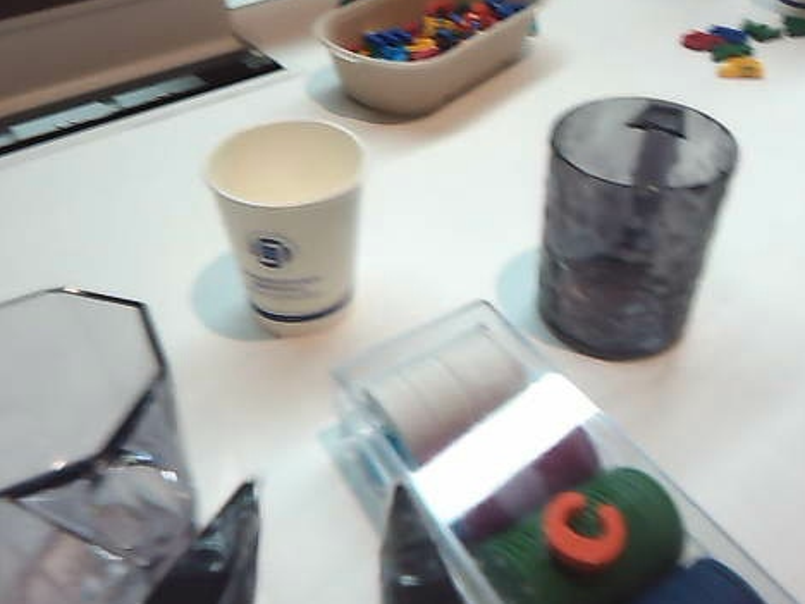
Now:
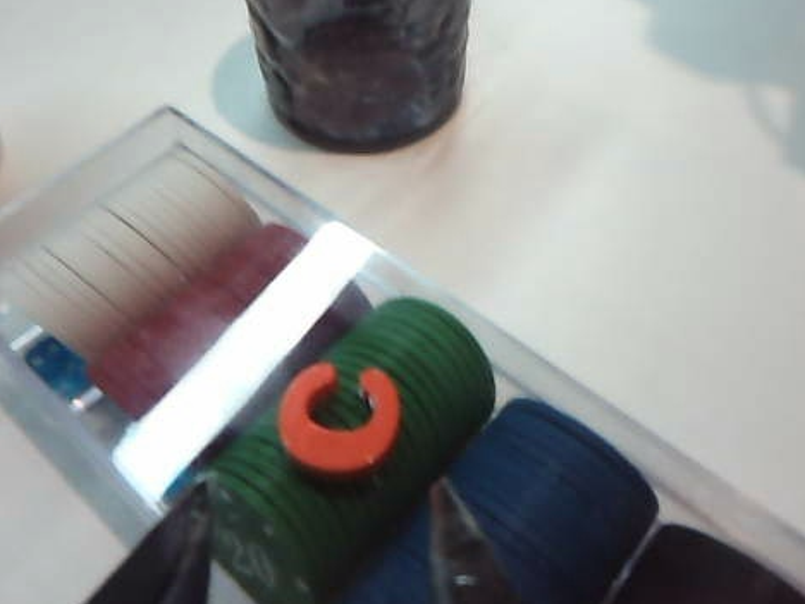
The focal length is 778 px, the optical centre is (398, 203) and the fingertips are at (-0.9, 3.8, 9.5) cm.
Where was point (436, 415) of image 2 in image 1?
[644, 549]
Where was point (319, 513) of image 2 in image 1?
[561, 589]
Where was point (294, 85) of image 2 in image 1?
[563, 298]
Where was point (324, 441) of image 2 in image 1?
[573, 540]
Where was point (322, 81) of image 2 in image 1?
[584, 300]
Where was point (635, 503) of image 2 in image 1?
out of view
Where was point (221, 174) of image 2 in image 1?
[510, 352]
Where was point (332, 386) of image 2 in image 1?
[581, 507]
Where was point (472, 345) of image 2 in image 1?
[675, 511]
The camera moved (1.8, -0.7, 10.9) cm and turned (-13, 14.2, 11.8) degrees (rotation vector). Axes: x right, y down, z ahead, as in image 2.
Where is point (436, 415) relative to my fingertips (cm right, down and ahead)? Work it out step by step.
Match in image 1: (644, 549)
Lens distortion: small
Without the rotation = (644, 549) rotated by (13, -14.2, -11.8) degrees = (476, 311)
Shift in y = 311 - 415 = -104 px
Pixels from centre = 311 - 203 = 108 px
Depth = (focal length × move down - pixels from centre × move ahead) / shift = (778 × (-0.7) - 108 × 10.9) / (-104) = (-544.6 - 1177.2) / (-104) = -1721.8 / (-104) = 16.6 cm
Right of the camera = (x - centre x) × depth / focal length = (436 - 398) × 16.6 / 778 = 0.8 cm
Down from the camera = (y - centre y) × depth / focal length = (415 - 203) × 16.6 / 778 = 4.5 cm
Offset = (right, down, depth) - fingertips = (0.8, 4.5, 16.6) - (-0.9, 3.8, 9.5) = (1.7, 0.7, 7.1) cm
Between the fingers? no
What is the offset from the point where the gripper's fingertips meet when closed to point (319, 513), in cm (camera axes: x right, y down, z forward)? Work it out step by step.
Match in image 1: (561, 589)
Lens distortion: small
Without the rotation = (561, 589) rotated by (13, -14.2, -11.8) degrees = (412, 363)
Shift in y = 363 - 513 = -150 px
Pixels from centre = 363 - 203 = 160 px
Depth = (focal length × move down - pixels from centre × move ahead) / shift = (778 × (-0.7) - 160 × 10.9) / (-150) = (-544.6 - 1744) / (-150) = -2288.6 / (-150) = 15.3 cm
Right of the camera = (x - centre x) × depth / focal length = (319 - 398) × 15.3 / 778 = -1.6 cm
Down from the camera = (y - centre y) × depth / focal length = (513 - 203) × 15.3 / 778 = 6.1 cm
Offset = (right, down, depth) - fingertips = (-1.6, 6.1, 15.3) - (-0.9, 3.8, 9.5) = (-0.7, 2.3, 5.8) cm
Between the fingers? no
